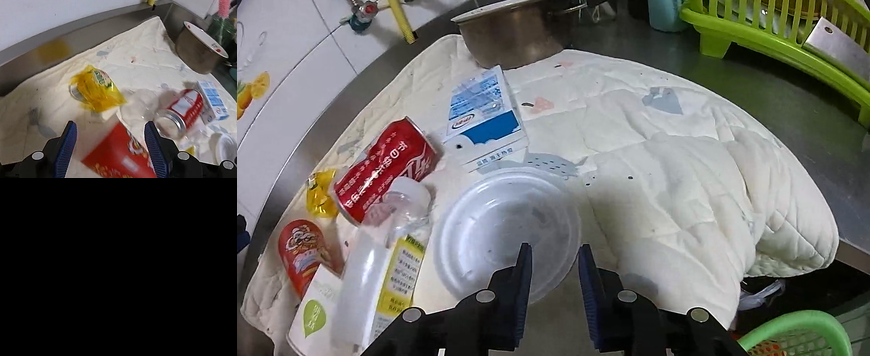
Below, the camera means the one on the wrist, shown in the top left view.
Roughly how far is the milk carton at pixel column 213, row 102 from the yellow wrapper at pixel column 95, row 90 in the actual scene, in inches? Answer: It's about 10.6 in.
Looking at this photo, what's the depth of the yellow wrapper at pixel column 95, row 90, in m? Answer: I'd estimate 0.250 m.
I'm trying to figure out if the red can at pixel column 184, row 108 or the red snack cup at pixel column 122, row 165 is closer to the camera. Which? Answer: Closer: the red snack cup
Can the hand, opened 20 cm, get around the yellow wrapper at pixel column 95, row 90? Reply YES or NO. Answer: YES.
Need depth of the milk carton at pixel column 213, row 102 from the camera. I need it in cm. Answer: That's 31.4 cm.
